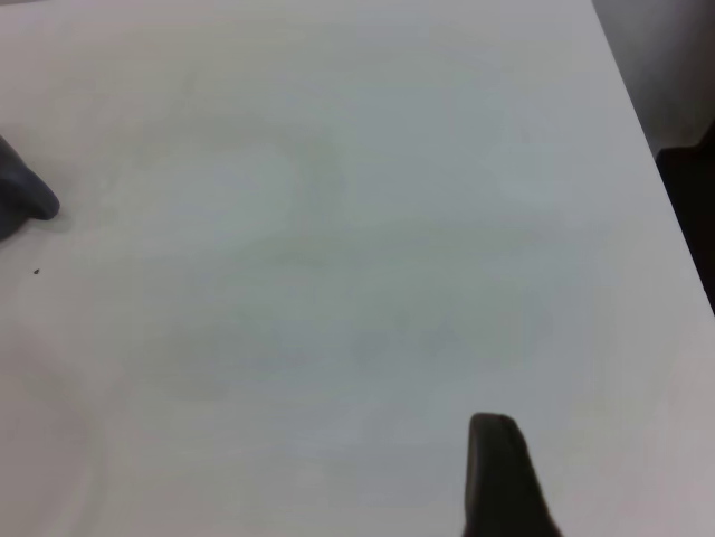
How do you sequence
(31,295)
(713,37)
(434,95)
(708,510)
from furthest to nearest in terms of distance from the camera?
(713,37) → (434,95) → (31,295) → (708,510)

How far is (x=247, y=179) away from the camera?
598 millimetres

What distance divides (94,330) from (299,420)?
178 mm

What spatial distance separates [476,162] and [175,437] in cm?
33.7

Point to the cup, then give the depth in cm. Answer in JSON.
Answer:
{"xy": [17, 196], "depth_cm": 55.4}

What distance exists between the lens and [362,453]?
1.551ft

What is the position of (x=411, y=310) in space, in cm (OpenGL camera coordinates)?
(4.7, -2.8, -52.7)

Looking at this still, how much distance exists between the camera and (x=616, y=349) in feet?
1.66

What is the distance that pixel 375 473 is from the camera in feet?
1.53

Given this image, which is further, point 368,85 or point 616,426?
point 368,85

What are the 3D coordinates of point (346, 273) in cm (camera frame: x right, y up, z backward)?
(-0.4, 0.1, -54.6)

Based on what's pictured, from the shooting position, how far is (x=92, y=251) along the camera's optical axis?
1.861ft

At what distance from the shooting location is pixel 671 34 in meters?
1.12

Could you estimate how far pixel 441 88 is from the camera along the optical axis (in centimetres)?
64.4

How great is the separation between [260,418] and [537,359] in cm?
20.7

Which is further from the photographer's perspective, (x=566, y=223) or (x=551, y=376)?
(x=566, y=223)

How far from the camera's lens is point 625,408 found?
0.48 m

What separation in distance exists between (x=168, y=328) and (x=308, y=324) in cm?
10.9
